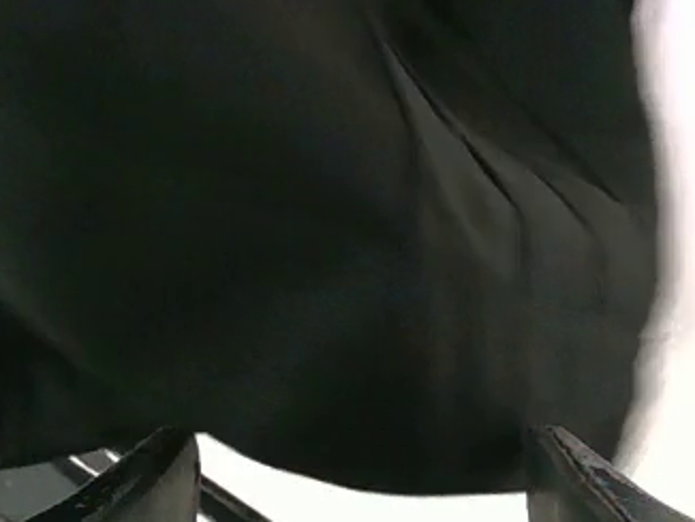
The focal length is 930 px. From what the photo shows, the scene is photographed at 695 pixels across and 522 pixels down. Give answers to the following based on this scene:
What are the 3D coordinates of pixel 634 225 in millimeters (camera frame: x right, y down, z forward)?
(80, -10, 259)

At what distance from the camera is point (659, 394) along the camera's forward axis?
26.9cm

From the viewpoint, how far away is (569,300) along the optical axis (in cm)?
23.7

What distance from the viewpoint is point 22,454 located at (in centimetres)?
29.6

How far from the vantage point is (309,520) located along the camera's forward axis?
0.931ft

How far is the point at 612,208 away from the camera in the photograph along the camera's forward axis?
25.5cm

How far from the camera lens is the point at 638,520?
9.9 centimetres

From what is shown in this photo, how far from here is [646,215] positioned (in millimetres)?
262

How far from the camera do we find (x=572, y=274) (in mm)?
238

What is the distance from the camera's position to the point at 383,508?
28.0 cm
